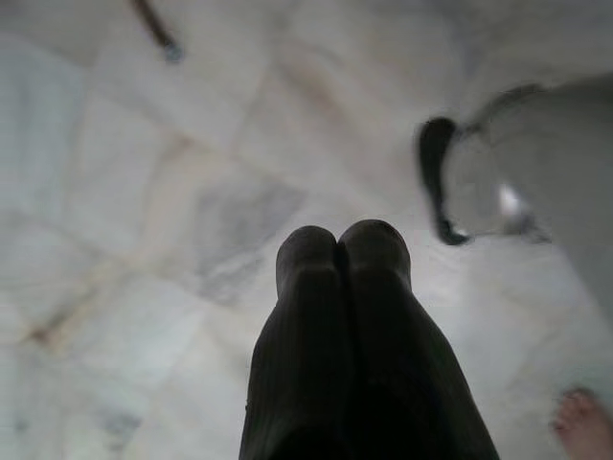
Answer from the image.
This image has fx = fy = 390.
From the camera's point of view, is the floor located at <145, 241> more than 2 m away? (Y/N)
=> N
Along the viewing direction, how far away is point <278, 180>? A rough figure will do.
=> 0.62 m
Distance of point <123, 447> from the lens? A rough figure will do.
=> 0.79 m
